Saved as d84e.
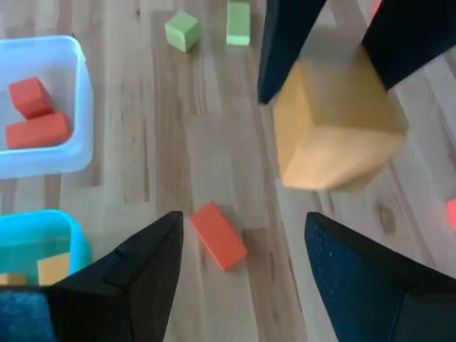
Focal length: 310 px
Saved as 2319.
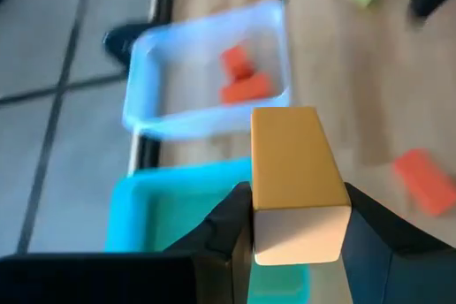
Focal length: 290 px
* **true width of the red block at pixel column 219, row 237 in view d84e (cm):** 3
